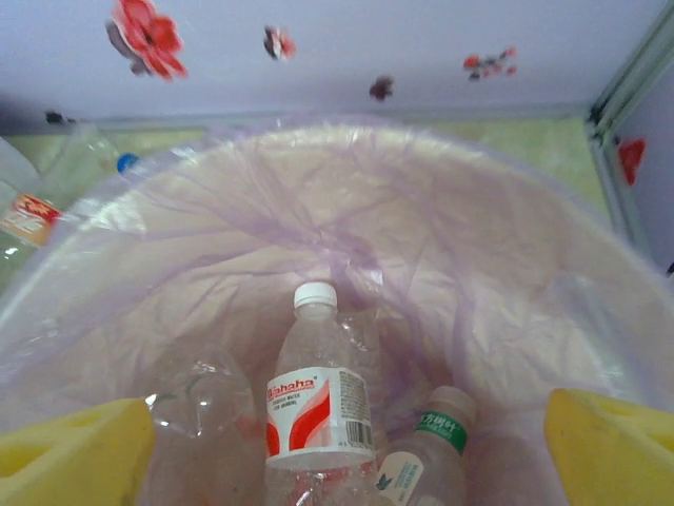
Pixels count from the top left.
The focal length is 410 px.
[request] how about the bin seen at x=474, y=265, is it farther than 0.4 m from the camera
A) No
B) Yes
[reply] A
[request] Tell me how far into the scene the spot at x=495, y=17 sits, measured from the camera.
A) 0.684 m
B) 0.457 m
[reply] B
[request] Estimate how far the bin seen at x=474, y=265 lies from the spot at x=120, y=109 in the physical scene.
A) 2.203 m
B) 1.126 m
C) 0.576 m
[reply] C
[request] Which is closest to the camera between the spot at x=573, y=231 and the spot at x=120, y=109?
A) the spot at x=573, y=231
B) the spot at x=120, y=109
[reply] A
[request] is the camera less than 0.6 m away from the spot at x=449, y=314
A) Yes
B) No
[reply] A
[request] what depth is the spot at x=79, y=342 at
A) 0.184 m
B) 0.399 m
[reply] A
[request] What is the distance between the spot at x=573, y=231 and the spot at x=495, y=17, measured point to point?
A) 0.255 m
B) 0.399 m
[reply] B
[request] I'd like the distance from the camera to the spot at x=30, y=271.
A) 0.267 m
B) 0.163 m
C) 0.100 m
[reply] B
